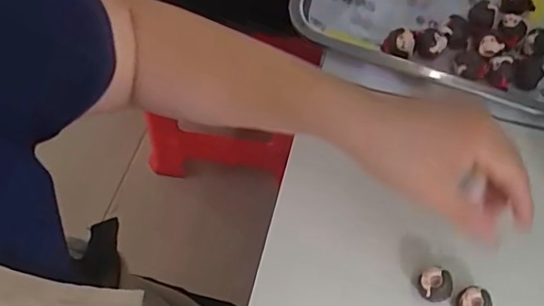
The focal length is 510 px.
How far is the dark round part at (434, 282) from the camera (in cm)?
36.0
